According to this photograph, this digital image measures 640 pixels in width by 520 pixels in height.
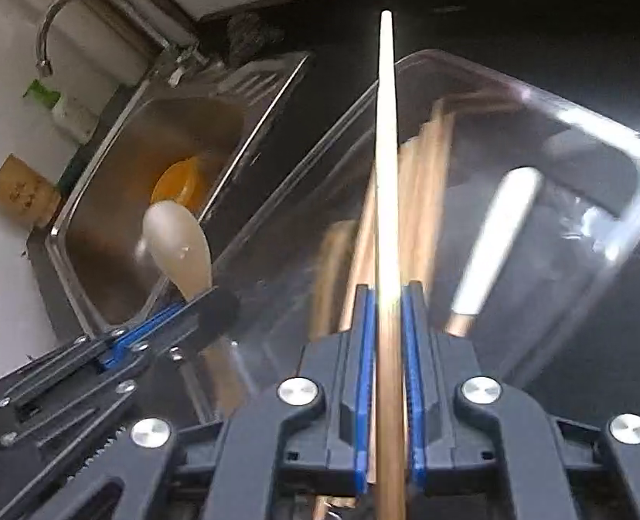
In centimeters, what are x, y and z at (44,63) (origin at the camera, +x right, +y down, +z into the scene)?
(-37.5, -23.6, 51.2)

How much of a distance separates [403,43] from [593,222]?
0.249 meters

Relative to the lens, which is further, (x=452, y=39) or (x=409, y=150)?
(x=452, y=39)

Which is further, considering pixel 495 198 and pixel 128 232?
pixel 128 232

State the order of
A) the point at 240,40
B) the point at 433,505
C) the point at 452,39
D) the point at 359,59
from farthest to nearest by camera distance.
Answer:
the point at 240,40
the point at 359,59
the point at 452,39
the point at 433,505

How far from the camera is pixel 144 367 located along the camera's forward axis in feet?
0.521

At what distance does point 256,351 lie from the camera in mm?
335

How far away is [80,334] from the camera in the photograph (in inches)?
21.01

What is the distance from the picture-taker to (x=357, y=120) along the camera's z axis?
1.011ft

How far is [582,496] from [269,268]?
0.295m

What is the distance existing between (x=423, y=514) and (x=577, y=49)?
12.04 inches

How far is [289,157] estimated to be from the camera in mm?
414

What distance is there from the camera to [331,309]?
0.297 meters

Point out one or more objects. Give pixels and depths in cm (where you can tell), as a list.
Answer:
- spoon [176,241]
- long wooden chopstick [386,158]: 14.9 cm

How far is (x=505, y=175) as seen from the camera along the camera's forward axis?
0.266 metres

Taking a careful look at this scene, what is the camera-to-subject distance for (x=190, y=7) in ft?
2.201

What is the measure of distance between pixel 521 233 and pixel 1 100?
999mm

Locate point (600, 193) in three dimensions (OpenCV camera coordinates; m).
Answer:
(0.148, -0.032, 0.219)
